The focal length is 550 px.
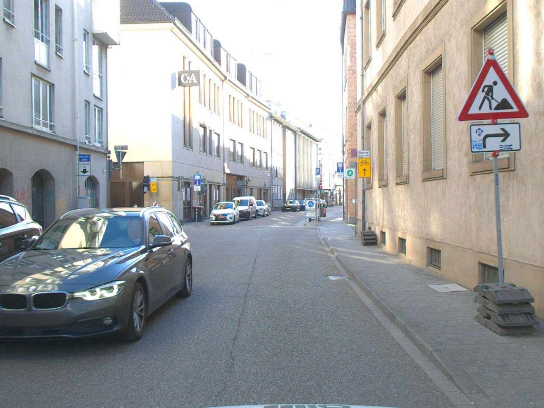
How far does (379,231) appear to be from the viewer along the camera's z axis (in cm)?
1760

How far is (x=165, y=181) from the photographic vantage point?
116 feet

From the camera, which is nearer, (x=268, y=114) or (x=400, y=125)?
(x=400, y=125)

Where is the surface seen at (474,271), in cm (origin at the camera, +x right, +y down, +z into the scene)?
(327, 103, 885)

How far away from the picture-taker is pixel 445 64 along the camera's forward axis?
1022 centimetres

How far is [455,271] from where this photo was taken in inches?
385

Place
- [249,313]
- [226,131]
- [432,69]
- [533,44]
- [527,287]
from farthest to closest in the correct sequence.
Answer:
1. [226,131]
2. [432,69]
3. [249,313]
4. [527,287]
5. [533,44]

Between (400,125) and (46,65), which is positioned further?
(46,65)

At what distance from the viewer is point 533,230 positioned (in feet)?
22.3

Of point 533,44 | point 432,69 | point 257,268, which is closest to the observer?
point 533,44

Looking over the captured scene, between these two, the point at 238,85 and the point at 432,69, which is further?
the point at 238,85

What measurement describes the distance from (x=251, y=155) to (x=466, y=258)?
173 ft

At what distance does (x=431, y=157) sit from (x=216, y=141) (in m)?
38.2

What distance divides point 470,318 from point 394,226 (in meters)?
8.54

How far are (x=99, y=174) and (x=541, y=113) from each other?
19051 mm

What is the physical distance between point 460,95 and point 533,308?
13.0ft

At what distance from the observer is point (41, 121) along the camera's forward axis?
1725 cm

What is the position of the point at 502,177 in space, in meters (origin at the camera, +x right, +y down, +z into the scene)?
(3.26, -0.35, 7.72)

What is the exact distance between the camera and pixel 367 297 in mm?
9203

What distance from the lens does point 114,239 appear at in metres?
8.58

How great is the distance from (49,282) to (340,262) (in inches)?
373

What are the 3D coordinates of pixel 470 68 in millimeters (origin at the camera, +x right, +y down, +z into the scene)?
(3213, -2091, 8856)

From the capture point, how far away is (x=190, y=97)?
39931 mm
